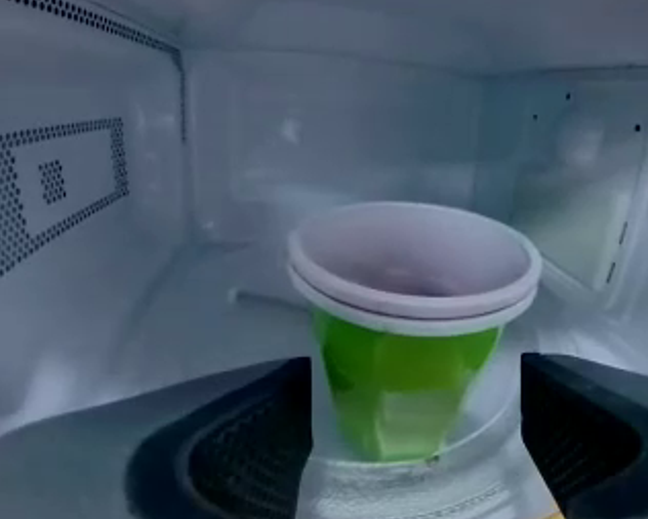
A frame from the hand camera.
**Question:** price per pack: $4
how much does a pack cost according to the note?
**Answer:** $4 per pack

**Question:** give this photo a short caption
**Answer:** a gripper closing in on a green cup inside a microwave.

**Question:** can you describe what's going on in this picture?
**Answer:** a gripper with two dark jaws is reaching into what looks like the inside of a microwave. between the jaws is a green cup with a pale inside, and two stacked rims show at the top. the walls around it are pale, with patches of small vent holes on the left.

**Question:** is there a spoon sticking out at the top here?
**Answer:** no, there's no spoon in view.

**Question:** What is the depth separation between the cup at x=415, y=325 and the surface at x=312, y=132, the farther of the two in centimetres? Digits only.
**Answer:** 21.9

